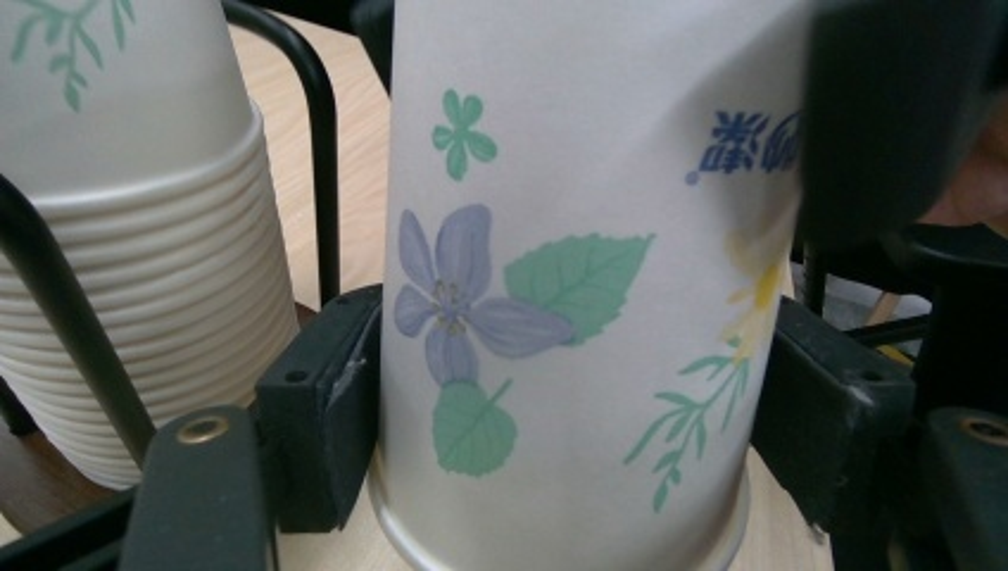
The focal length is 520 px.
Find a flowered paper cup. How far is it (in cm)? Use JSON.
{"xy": [593, 193], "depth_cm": 4.7}
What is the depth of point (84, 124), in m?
0.086
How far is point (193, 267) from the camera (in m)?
0.112
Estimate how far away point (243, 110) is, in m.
0.115
